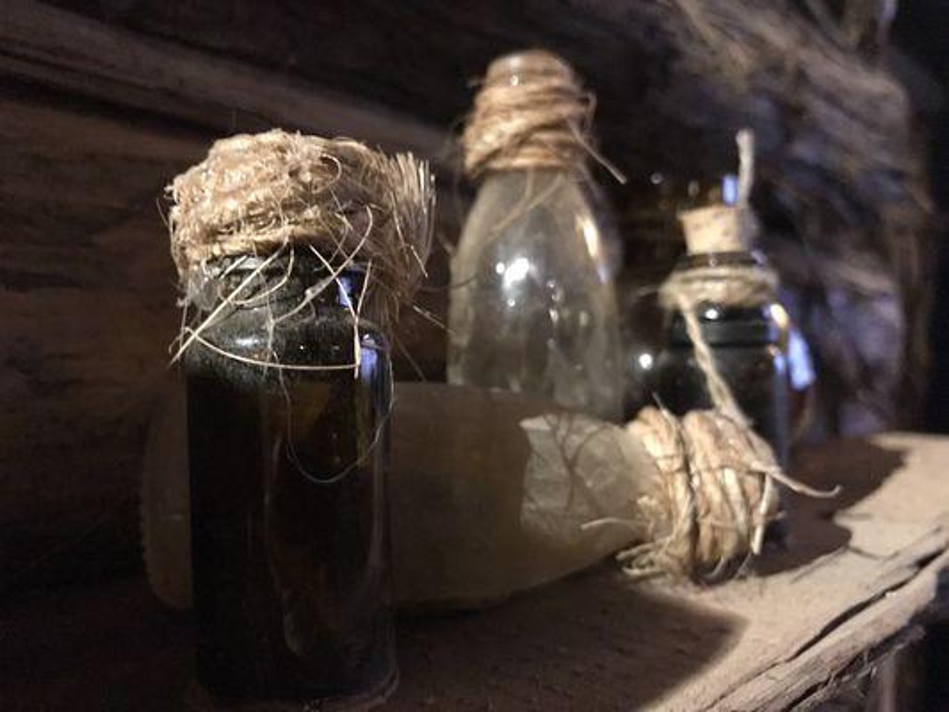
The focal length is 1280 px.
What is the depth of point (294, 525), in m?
0.183
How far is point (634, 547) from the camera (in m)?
0.237
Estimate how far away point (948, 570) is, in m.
0.250
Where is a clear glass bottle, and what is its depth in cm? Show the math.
Location: (289, 488)
Edges: (282, 260), (296, 698)
Span in the image = sqrt((296 - 282)**2 + (698 - 260)**2) = 438 px
Physical span ~ 6.3 cm
Depth = focal length * physical span / span in the image = 1280 * 6.3 / 438 = 18.4 cm
